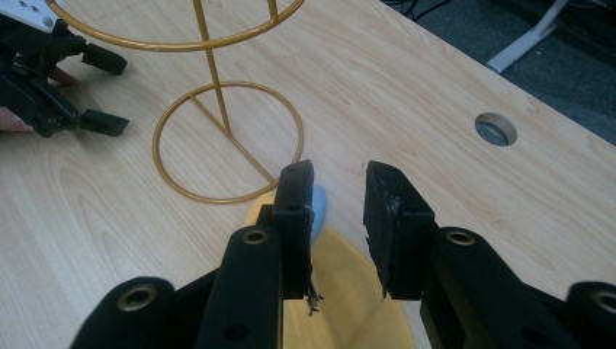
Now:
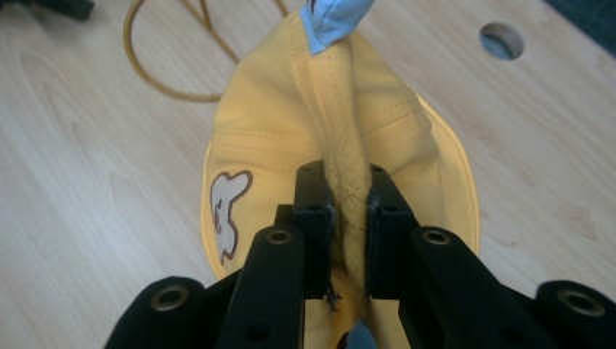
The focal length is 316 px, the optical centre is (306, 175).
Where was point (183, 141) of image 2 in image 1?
[207, 244]
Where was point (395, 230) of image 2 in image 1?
on the gripper
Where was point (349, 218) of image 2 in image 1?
moved
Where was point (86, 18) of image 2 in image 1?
[120, 133]
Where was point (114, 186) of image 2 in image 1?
hidden
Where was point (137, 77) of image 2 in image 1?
[163, 184]
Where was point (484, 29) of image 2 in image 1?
[477, 119]
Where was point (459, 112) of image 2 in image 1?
[468, 199]
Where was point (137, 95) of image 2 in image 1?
[163, 201]
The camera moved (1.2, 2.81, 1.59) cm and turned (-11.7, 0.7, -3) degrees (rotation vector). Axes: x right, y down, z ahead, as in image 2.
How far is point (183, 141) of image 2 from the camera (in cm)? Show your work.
Same point in image 1: (207, 244)
Lens distortion: small
With the camera's turn undone = (207, 244) rotated by (11.7, -0.7, 3) degrees = (203, 173)
Shift in y = 173 - 141 = 32 px
Pixels from centre = 173 - 175 = -2 px
Depth = (focal length * move down - pixels from centre * move ahead) / shift = (316 * 2.81 - (-2) * 1.59) / 32 = (887.96 - (-3.18)) / 32 = 891.14 / 32 = 27.8 cm
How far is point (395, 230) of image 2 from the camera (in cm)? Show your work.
Same point in image 1: it moves with the camera, so can't triangulate
Depth ~ 7.8 cm
